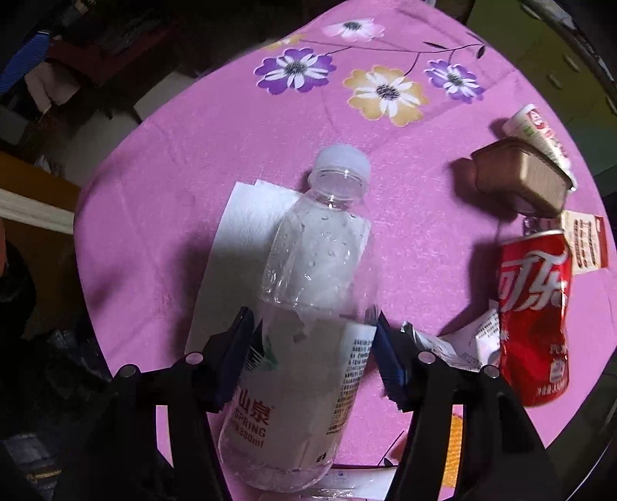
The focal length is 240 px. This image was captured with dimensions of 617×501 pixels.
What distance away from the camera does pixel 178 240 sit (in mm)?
159

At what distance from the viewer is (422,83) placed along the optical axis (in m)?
0.154

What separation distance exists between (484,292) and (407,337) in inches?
3.69

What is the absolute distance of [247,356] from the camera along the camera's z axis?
0.302 ft

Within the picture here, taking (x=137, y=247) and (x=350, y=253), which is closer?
(x=350, y=253)

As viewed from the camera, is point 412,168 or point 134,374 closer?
point 134,374

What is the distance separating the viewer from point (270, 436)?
7.4 cm

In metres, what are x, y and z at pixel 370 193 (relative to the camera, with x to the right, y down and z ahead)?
(0.042, -0.040, 0.149)

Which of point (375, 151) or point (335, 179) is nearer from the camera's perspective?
point (335, 179)

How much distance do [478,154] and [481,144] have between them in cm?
4.0

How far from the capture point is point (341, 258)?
0.097 metres

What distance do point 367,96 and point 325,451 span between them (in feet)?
0.762

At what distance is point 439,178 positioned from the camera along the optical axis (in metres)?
0.145

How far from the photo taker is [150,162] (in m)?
0.171

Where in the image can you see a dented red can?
(534, 316)

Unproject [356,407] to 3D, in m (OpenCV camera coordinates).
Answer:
(0.034, 0.104, 0.134)

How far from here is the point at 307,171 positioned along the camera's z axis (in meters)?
0.155

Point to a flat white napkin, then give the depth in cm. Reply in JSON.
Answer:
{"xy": [239, 247], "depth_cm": 15.2}

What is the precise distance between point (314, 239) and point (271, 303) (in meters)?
0.032
